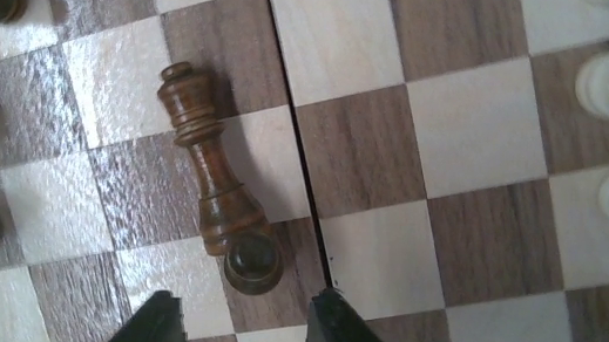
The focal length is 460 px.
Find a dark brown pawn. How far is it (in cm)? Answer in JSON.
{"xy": [235, 227], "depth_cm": 11.2}
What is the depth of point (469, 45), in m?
0.112
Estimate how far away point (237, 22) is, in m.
0.119
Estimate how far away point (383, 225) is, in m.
0.121
